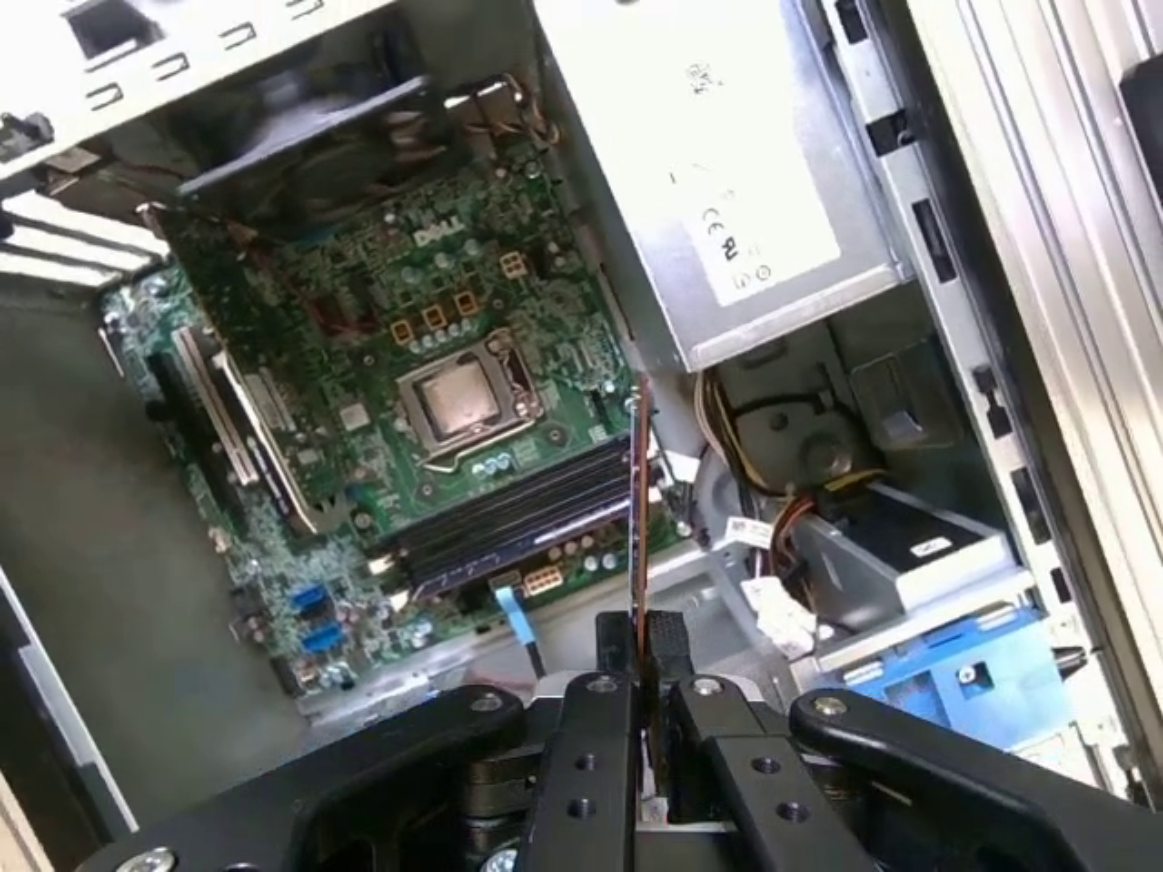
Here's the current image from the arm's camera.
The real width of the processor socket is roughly 3 in.
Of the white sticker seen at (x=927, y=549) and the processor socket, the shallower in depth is the white sticker.
